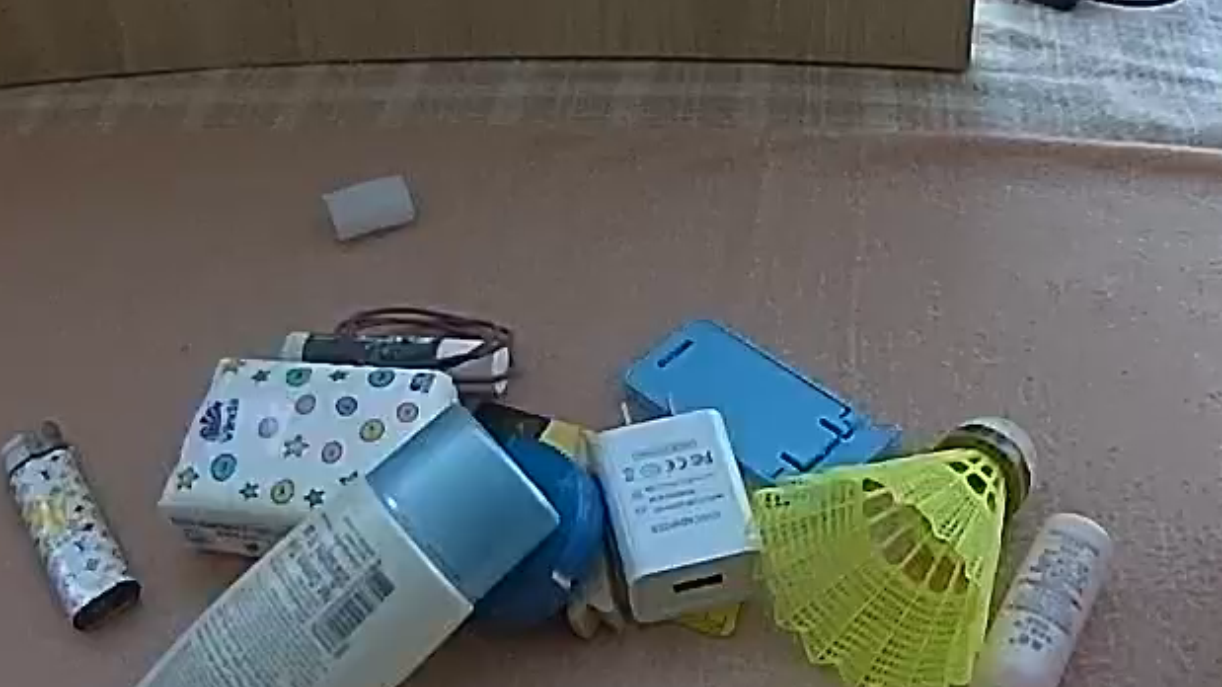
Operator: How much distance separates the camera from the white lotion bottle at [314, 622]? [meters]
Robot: 0.261m
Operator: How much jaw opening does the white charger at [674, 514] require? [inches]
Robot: 1.4in
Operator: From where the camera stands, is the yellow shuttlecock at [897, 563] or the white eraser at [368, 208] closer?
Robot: The yellow shuttlecock
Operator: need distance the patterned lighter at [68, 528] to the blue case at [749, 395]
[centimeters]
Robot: 20.6cm
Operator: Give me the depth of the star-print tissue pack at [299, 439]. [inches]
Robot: 12.2in
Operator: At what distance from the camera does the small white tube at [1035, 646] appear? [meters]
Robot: 0.277m
